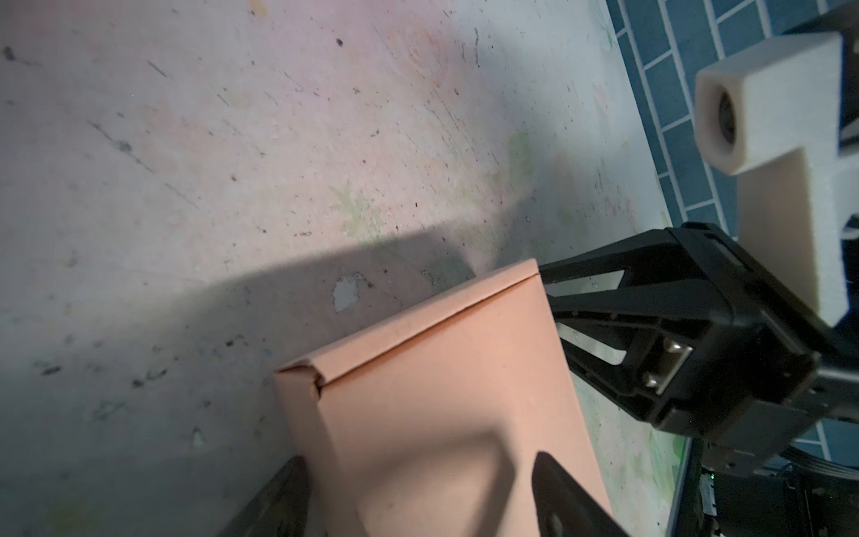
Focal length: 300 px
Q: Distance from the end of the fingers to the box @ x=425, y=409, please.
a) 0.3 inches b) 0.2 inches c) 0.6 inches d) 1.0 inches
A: d)
